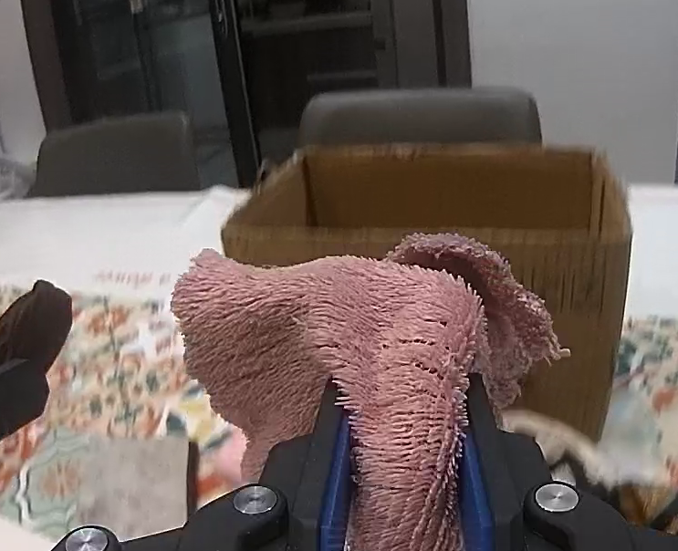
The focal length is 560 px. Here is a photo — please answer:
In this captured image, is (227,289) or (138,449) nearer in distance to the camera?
(227,289)

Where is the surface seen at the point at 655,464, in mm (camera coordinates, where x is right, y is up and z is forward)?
(196, -123, 301)

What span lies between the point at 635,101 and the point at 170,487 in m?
1.473

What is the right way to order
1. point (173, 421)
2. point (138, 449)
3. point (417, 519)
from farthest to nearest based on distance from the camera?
point (173, 421), point (138, 449), point (417, 519)

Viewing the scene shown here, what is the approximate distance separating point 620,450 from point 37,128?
7.222 feet

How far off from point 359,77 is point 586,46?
2.303 m

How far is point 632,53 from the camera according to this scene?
49.59 inches

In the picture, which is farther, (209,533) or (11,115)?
(11,115)

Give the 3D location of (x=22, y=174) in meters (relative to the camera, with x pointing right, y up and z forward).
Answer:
(-1.234, 0.366, 1.905)

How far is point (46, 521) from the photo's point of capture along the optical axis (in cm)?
32.9

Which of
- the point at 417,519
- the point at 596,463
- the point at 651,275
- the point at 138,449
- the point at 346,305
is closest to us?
the point at 417,519

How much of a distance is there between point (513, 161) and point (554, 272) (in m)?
0.148

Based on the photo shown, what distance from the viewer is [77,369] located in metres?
0.484

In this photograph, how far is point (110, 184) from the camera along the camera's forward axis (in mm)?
937

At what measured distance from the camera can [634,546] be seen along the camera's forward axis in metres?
0.065

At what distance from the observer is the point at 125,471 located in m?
0.345

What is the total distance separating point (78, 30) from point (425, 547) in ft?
7.165

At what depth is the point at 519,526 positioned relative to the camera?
0.238ft

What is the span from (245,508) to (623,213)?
10.50 inches

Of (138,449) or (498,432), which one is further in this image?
(138,449)

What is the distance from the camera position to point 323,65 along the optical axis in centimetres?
347.1

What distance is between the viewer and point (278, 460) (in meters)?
0.094

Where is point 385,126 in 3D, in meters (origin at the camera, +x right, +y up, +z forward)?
(0.067, 0.221, 0.813)
